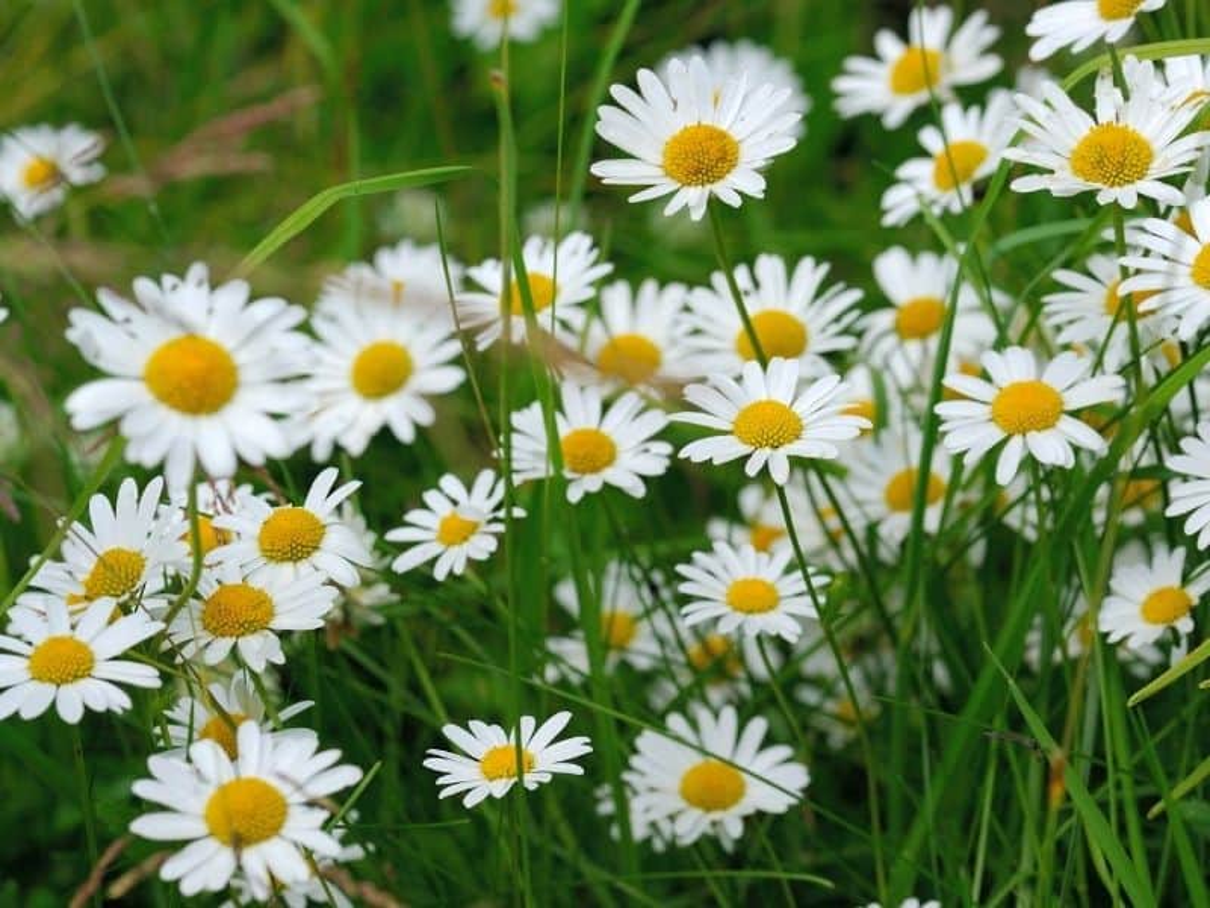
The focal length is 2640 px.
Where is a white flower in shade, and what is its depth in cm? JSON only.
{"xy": [191, 374], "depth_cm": 43.7}
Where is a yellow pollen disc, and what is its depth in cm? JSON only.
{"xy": [191, 376], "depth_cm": 43.7}
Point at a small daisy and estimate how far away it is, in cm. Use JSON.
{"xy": [694, 136], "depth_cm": 54.3}
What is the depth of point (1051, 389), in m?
0.53
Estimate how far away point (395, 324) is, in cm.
64.7
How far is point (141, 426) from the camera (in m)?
0.43
